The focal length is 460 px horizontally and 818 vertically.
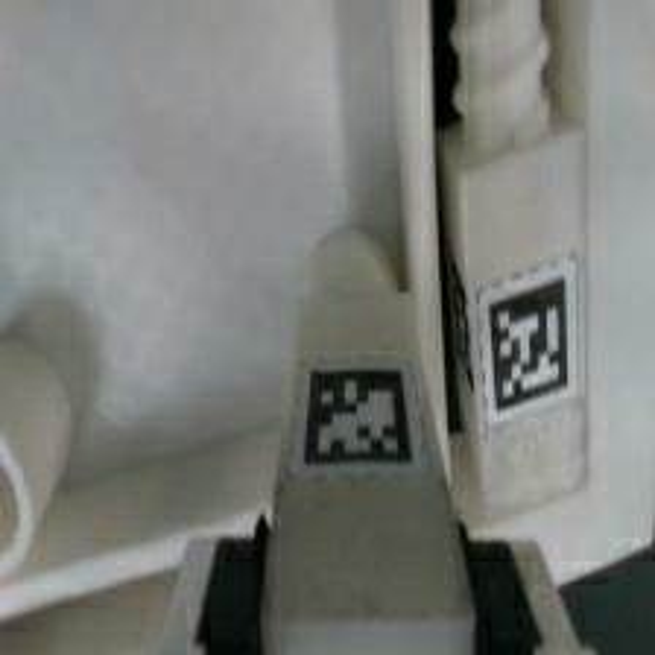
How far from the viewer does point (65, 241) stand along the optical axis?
0.14 meters

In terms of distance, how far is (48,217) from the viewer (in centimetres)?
14.2

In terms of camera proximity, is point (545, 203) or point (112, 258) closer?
point (545, 203)

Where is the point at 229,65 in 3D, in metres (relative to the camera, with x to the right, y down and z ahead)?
(-0.029, -0.041, 0.132)

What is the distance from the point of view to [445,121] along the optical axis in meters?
0.13

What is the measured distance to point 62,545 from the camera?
15.4 centimetres

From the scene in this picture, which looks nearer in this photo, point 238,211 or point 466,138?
point 466,138

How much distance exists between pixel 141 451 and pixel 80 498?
0.02 m

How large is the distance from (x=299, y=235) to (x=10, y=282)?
0.09 m

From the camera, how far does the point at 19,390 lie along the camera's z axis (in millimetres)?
145

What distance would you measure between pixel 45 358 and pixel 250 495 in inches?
2.87

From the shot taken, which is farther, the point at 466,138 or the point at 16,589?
the point at 16,589

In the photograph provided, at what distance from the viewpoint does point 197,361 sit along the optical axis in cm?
15.5

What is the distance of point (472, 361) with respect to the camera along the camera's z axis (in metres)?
0.13

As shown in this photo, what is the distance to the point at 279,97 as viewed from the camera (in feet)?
0.44

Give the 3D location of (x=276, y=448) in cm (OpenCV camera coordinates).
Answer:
(-1.9, 2.4, 15.6)

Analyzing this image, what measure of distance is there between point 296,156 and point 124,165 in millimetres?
52

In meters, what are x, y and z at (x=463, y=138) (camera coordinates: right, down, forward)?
(0.035, -0.027, 0.122)

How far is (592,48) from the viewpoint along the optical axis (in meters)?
0.11

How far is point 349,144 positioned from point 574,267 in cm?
6.4

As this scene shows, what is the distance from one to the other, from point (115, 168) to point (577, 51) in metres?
0.13
